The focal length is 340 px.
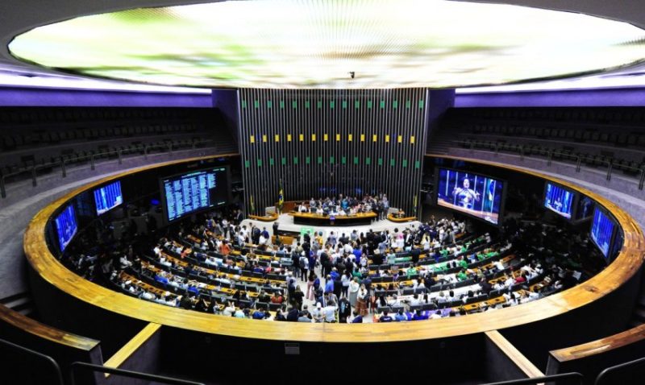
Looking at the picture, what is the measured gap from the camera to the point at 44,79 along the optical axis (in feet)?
39.2

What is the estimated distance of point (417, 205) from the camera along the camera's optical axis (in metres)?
19.3

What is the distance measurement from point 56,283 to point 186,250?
8.85 metres

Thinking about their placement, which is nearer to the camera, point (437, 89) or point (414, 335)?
point (414, 335)

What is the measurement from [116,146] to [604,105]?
20062 mm

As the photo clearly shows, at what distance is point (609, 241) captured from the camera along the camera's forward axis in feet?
23.8

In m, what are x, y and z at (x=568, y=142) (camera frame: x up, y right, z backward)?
(2.04, 10.12, -13.80)

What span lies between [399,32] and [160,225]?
14.1 metres

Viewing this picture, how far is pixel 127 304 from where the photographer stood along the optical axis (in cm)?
367

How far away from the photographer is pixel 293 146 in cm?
2023

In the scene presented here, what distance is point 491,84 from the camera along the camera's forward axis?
1363 centimetres

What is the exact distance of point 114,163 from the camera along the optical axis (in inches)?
515

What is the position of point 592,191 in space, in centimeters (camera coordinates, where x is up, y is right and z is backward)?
(4, 823, -1022)

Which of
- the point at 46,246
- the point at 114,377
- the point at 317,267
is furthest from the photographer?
the point at 317,267

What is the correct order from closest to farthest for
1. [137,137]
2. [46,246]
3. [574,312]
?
1. [574,312]
2. [46,246]
3. [137,137]

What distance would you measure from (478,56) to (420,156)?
42.2 feet

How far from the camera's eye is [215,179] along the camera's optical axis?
1672 centimetres

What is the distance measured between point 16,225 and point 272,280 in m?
6.32

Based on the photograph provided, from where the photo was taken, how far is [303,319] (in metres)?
6.78

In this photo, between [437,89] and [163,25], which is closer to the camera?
[163,25]

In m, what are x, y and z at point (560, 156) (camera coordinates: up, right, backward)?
(1.44, 9.56, -13.48)

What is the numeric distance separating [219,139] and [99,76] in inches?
372

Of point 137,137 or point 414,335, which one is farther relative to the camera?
point 137,137
